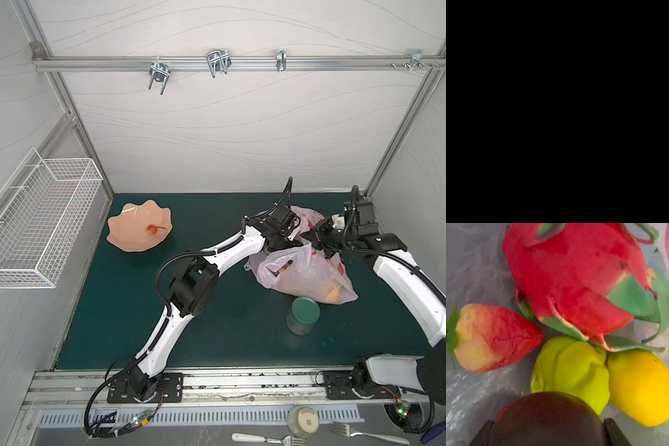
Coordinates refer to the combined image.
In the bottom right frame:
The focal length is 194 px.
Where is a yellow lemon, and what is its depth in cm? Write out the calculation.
Pixel: (642, 387)
Opposite edges: (640, 350), (645, 426)
Span in pixels = sqrt((645 - 640)^2 + (426 - 350)^2) = 76 px
Physical span: about 6.9 cm
Distance = focal length * physical span / span in pixels = 194 * 6.9 / 76 = 17.6 cm
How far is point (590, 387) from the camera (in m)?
0.133
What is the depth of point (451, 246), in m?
0.163
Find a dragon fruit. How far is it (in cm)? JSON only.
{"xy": [571, 271], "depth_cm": 12.2}
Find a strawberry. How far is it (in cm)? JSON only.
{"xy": [491, 339], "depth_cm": 12.7}
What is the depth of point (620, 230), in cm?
12.2
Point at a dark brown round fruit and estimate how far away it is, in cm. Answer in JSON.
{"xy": [548, 443], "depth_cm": 7.1}
